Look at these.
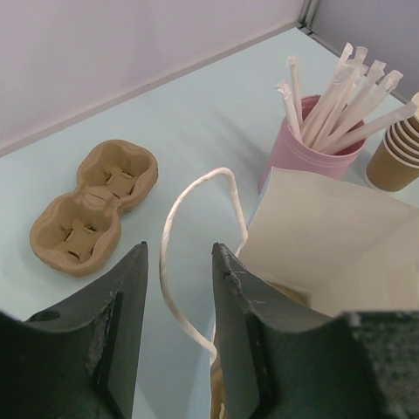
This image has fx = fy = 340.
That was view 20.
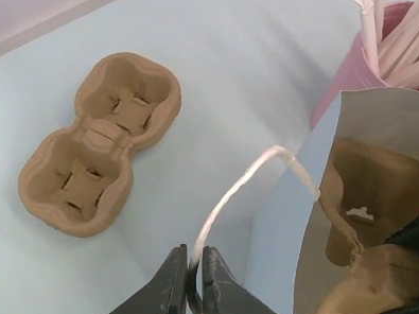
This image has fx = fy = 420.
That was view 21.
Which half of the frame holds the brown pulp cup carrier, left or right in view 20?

Left.

